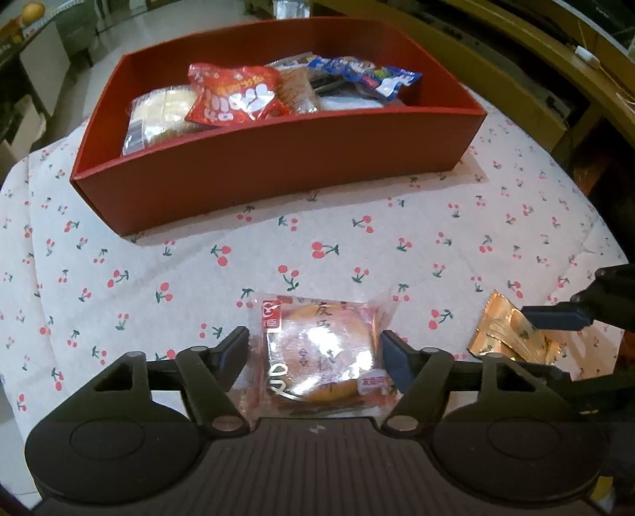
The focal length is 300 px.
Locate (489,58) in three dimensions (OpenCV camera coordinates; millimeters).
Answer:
(259, -314, 306)

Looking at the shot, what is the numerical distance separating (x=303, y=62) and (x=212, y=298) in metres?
0.248

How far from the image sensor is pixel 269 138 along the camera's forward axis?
15.1 centimetres

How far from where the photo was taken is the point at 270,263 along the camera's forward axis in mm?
186

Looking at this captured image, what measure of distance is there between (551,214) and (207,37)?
38.8cm

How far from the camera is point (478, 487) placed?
36 millimetres

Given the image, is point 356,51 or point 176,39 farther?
point 356,51

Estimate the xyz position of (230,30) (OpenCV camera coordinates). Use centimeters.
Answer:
(-8.6, -23.3, 21.2)

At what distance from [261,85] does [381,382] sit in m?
0.200

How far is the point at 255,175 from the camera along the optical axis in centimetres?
17.7

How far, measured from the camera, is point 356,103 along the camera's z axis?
21.4 centimetres

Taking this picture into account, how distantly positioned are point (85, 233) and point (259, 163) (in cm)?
15.8

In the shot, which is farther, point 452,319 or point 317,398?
point 452,319

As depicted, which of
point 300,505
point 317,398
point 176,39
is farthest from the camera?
point 176,39

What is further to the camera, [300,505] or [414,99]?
[414,99]

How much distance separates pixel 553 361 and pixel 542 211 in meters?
0.154

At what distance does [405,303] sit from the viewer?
0.182 m

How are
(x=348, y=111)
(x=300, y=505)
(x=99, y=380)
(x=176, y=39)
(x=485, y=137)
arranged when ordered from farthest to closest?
(x=485, y=137), (x=176, y=39), (x=348, y=111), (x=99, y=380), (x=300, y=505)

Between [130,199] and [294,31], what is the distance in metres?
0.235

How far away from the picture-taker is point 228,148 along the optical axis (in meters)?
0.148

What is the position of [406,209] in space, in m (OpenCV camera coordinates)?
(0.067, -0.044, 0.213)

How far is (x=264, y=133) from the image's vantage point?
0.147 m

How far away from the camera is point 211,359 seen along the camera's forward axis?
103 mm
